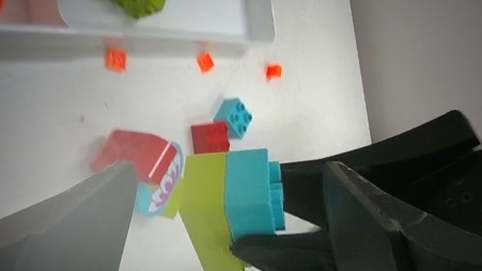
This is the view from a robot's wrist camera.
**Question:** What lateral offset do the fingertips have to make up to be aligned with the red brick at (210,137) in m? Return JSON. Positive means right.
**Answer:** {"right_m": -0.03}

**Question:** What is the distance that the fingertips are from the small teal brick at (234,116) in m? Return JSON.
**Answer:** {"estimate_m": 0.28}

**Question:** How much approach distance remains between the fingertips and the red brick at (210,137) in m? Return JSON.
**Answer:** {"estimate_m": 0.16}

